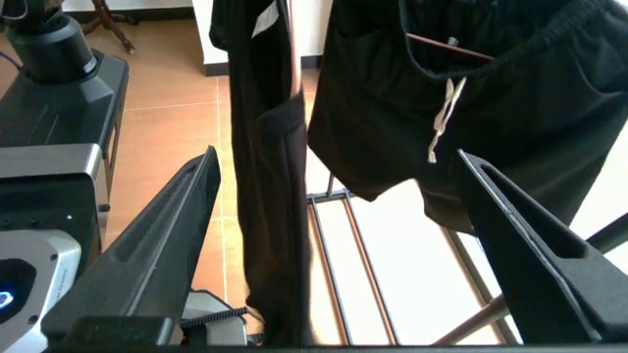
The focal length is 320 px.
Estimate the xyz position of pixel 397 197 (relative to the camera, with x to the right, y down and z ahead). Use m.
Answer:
(0.405, 0.085, 1.427)

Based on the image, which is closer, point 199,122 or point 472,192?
point 472,192

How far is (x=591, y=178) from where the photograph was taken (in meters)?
0.43

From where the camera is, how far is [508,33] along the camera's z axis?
41.2 centimetres

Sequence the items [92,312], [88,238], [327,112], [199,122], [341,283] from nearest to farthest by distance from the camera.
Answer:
[92,312]
[88,238]
[327,112]
[341,283]
[199,122]

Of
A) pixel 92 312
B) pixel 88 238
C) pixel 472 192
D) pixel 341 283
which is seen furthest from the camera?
pixel 341 283

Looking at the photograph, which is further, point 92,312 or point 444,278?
point 444,278

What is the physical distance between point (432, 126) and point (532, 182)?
0.17 meters

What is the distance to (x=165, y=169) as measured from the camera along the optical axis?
150.1 centimetres

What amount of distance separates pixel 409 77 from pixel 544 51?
0.542ft

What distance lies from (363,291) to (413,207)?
0.45m

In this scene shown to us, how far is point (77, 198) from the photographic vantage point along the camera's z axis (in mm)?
371

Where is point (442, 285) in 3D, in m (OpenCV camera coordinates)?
(0.504, 0.401, 1.181)

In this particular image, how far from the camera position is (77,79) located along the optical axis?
458 millimetres

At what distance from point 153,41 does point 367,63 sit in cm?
224.4

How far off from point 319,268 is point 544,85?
980mm

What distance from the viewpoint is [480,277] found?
45.82 inches

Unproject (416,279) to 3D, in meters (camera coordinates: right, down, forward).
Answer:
(0.412, 0.383, 1.196)

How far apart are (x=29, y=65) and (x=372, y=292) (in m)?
1.12

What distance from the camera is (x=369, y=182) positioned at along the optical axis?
2.249 ft

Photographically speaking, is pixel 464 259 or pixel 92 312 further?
pixel 464 259

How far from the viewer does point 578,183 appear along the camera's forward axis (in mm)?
451

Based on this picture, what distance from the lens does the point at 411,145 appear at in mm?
556
